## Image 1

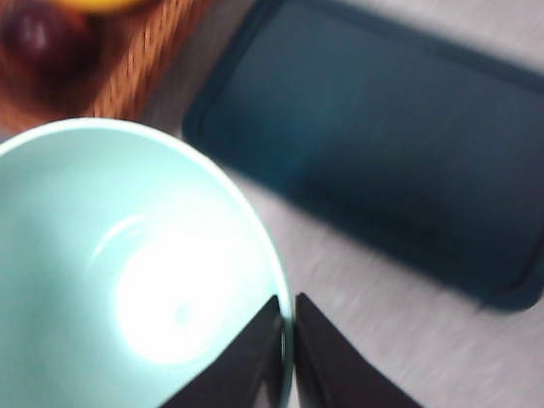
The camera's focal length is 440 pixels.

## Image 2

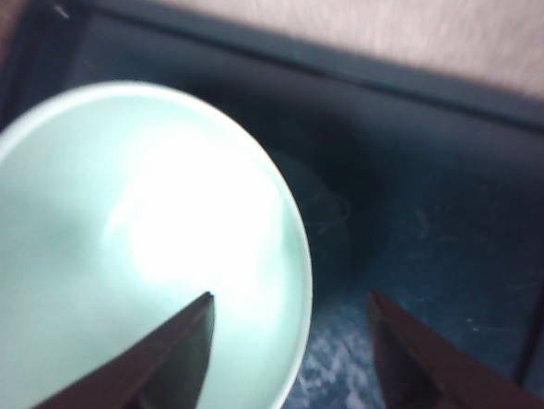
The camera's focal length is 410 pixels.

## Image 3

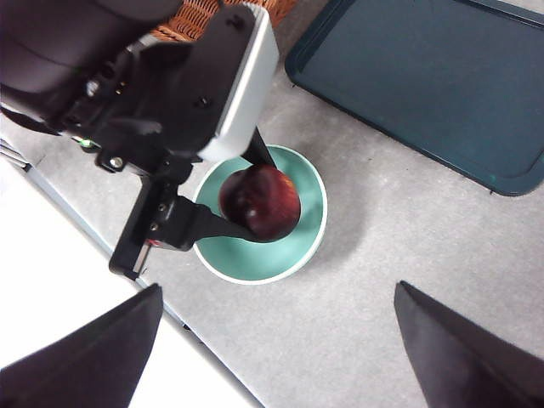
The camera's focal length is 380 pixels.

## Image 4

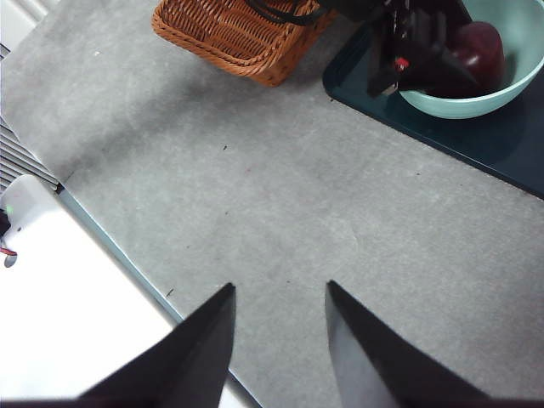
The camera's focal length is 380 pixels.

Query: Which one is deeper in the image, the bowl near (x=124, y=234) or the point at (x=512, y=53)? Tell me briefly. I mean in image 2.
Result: The bowl near (x=124, y=234) lies farther out.
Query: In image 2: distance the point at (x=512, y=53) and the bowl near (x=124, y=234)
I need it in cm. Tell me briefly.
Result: Around 17.0 centimetres.
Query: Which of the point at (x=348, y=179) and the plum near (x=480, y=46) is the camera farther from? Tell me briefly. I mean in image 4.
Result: The point at (x=348, y=179) is the more distant one.
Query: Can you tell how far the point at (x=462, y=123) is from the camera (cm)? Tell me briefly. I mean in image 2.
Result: About 15.5 centimetres.
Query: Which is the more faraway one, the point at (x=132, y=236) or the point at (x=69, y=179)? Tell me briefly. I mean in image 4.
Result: The point at (x=69, y=179) is the more distant one.
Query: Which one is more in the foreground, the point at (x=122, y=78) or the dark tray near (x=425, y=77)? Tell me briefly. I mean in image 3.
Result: The point at (x=122, y=78) is nearer.
